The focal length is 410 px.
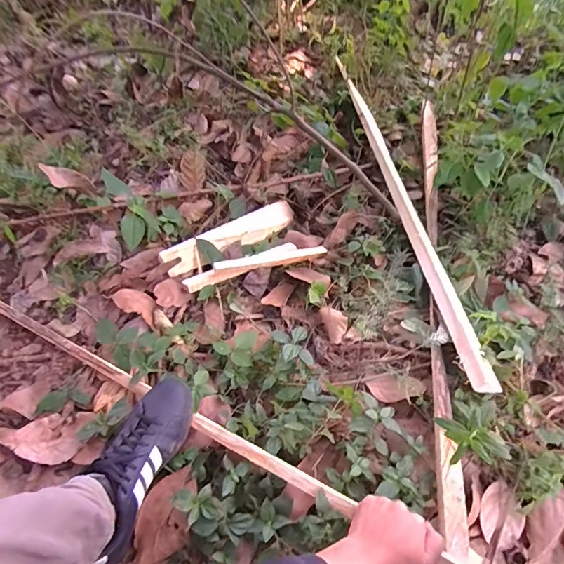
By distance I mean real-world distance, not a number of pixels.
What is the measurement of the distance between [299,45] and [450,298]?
4.181 ft

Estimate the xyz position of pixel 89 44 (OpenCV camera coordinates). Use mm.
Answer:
(-675, -829, 1481)

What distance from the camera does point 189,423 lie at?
63.7 centimetres

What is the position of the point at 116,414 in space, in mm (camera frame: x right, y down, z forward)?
(-270, 218, 657)

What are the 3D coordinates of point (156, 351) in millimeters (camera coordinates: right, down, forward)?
(-226, 125, 728)

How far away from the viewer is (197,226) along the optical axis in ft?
3.141

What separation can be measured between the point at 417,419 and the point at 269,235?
0.508 m

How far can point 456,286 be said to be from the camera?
2.630ft

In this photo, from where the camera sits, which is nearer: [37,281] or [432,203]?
[37,281]

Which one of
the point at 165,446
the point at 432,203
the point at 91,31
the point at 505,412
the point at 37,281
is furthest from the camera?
the point at 91,31

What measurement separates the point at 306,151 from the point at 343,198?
29.1 cm

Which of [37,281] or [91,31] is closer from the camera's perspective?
[37,281]

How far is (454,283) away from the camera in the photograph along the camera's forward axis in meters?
0.808

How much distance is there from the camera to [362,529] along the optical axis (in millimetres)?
478

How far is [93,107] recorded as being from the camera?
1102 millimetres

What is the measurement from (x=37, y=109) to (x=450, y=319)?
4.445ft

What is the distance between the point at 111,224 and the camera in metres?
0.926

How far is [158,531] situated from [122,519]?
5.9 cm

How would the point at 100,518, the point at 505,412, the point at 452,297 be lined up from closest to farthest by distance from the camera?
1. the point at 100,518
2. the point at 505,412
3. the point at 452,297

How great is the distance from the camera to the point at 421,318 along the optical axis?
2.540 ft

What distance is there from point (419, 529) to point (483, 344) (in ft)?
1.119

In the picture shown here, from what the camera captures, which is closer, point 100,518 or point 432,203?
point 100,518

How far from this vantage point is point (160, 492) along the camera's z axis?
0.597 meters
